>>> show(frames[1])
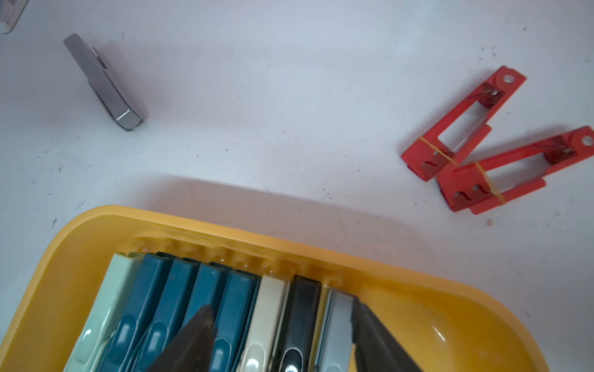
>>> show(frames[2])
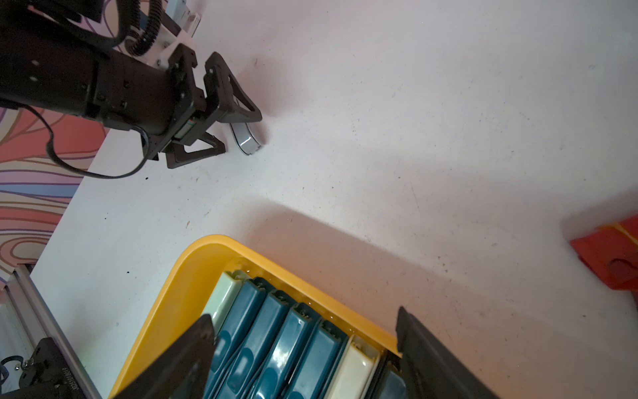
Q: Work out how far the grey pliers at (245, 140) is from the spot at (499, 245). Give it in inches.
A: 11.3
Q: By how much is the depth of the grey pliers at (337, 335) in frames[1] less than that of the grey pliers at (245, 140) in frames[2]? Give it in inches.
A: 4.1
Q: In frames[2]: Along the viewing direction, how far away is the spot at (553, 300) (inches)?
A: 6.9
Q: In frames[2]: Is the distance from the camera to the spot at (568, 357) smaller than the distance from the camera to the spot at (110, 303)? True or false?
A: True
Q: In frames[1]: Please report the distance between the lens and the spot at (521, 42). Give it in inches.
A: 12.3
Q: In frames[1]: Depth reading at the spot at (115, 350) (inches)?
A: 7.1
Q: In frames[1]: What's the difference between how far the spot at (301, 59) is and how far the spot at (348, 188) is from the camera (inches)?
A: 2.1
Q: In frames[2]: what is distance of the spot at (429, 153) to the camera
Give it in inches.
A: 9.3
